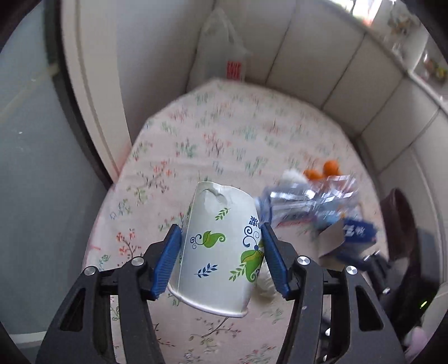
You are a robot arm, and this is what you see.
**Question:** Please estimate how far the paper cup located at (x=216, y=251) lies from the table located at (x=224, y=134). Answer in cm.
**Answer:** 26.5 cm

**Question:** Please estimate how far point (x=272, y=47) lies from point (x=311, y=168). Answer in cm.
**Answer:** 80.7 cm

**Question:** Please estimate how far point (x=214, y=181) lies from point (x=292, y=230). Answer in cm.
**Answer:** 14.5 cm

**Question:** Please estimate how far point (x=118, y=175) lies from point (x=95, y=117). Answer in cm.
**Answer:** 11.5 cm

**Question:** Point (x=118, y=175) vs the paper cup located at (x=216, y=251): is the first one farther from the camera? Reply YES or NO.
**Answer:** YES

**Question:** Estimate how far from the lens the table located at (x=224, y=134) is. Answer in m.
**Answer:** 0.319 m

